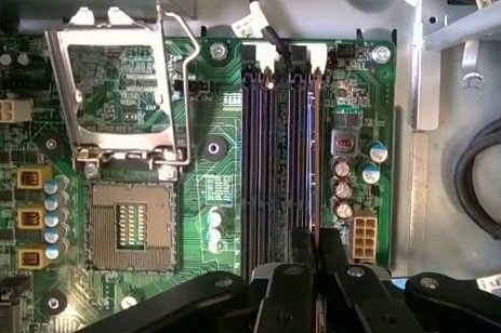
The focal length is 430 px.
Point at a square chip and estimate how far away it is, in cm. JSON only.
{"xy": [131, 223], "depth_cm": 19.4}
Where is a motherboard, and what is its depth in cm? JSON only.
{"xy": [62, 232], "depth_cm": 19.2}
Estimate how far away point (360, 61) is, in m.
0.189
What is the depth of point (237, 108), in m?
0.191
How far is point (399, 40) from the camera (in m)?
0.198
